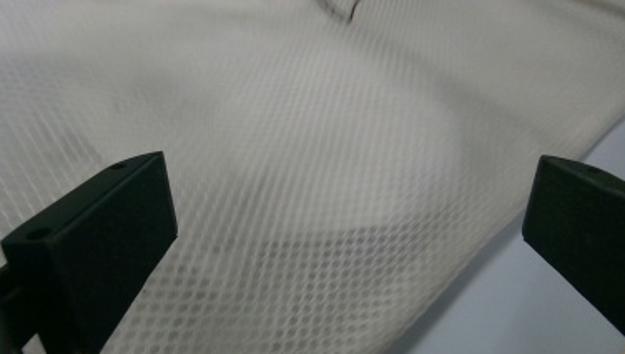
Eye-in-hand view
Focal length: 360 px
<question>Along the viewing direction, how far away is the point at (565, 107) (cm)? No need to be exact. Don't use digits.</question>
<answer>Eighteen centimetres.</answer>
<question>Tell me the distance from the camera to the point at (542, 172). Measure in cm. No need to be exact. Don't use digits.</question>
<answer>Eight centimetres.</answer>
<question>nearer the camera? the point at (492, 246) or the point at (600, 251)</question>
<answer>The point at (600, 251).</answer>
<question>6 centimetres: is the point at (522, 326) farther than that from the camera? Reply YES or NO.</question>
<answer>YES.</answer>
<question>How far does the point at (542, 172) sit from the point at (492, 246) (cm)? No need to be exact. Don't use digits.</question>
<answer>Seven centimetres.</answer>
